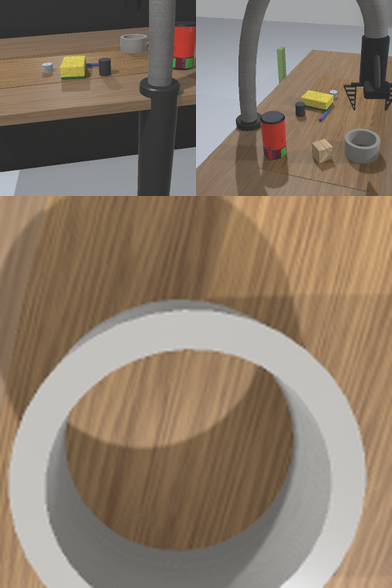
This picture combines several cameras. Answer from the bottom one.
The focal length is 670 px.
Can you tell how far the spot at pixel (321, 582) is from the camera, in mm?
181 mm

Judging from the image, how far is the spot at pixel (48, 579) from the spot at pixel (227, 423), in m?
0.079 m

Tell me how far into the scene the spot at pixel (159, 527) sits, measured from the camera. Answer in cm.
22.5 cm

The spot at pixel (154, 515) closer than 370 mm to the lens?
Yes

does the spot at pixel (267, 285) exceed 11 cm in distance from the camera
Yes

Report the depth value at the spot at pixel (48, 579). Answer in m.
0.174 m

